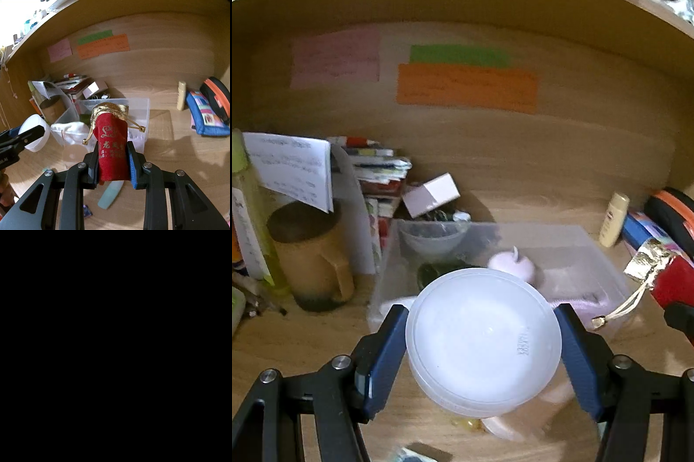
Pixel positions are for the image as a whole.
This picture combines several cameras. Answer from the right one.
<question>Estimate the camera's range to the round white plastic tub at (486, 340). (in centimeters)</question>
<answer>about 9.1 cm</answer>
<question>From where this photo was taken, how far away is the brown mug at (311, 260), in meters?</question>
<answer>about 0.241 m</answer>
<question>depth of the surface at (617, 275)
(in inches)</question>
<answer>about 10.4 in</answer>
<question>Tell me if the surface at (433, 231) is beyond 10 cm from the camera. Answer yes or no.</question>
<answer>yes</answer>
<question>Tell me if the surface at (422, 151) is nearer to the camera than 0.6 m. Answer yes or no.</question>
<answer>yes</answer>
